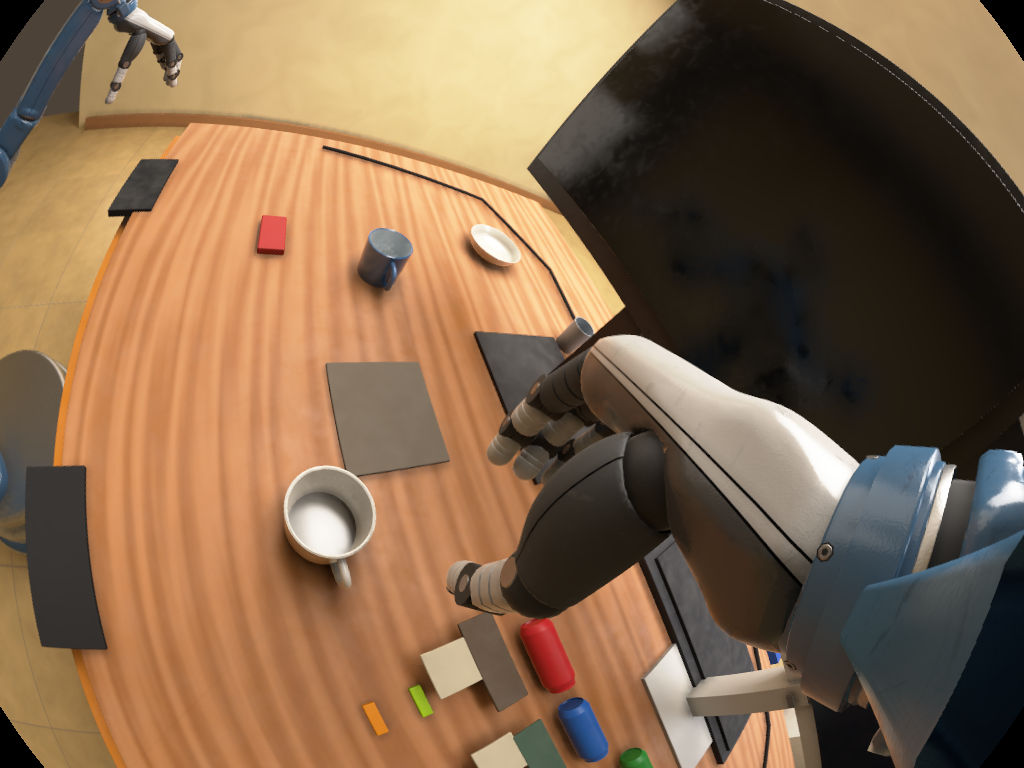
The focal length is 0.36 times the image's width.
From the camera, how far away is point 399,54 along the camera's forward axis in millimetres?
1805

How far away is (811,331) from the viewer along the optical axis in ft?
1.178

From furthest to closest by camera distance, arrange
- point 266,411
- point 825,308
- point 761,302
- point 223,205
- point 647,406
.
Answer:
point 223,205 → point 266,411 → point 761,302 → point 825,308 → point 647,406

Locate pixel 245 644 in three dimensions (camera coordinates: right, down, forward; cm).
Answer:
(-32.3, 31.6, 27.7)

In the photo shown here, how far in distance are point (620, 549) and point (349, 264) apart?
2.569 feet

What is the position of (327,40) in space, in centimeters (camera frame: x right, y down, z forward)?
(-127.0, -236.5, 147.3)

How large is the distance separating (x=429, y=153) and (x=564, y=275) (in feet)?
7.875

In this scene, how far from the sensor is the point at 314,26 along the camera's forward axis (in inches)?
52.33

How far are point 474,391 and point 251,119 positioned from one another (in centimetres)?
285.2

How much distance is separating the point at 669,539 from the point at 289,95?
3.338 metres

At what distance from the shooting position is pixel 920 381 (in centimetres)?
24.0

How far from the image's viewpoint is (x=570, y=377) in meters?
0.190

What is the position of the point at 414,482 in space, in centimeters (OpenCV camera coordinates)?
(-15.4, 15.5, 54.7)

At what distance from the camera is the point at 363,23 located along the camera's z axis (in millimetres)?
1468

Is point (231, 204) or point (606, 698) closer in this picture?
point (606, 698)

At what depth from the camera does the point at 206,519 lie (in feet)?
1.082

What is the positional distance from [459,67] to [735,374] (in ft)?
9.959

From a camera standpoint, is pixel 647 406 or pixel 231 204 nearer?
pixel 647 406

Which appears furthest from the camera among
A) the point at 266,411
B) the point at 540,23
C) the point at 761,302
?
the point at 540,23

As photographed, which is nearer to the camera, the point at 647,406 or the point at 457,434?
the point at 647,406

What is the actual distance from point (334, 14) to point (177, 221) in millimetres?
2339

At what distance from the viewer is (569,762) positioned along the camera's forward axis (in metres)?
0.373

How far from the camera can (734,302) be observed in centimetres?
44.1
